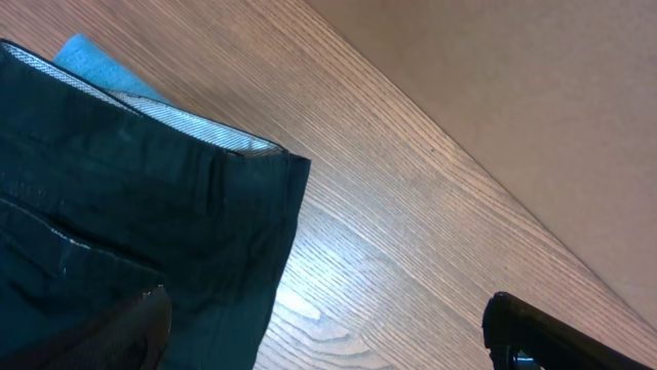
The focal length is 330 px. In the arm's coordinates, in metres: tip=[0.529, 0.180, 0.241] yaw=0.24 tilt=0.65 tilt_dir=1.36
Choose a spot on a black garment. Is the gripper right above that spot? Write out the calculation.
Black garment: at (142, 207)
Where the gripper would land: (259, 254)
Gap right in the image ≈ -0.084 m
Gap up in the image ≈ 0.034 m
Image right, in the arm's axes = (cos(yaw), sin(yaw)) = (cos(0.24), sin(0.24)) = (0.971, 0.238)
Image up, in the arm's axes = (-sin(yaw), cos(yaw)) = (-0.238, 0.971)
Move = gap right × image right + gap up × image up = -0.084 × (0.971, 0.238) + 0.034 × (-0.238, 0.971) = (-0.090, 0.013) m
New position = tip + move = (0.529, 0.180) + (-0.090, 0.013) = (0.439, 0.193) m
Distance to move = √((-0.090)² + 0.013²) = 0.091 m
Lined up (within 0.02 m)? 0.091 ≥ 0.02, so no
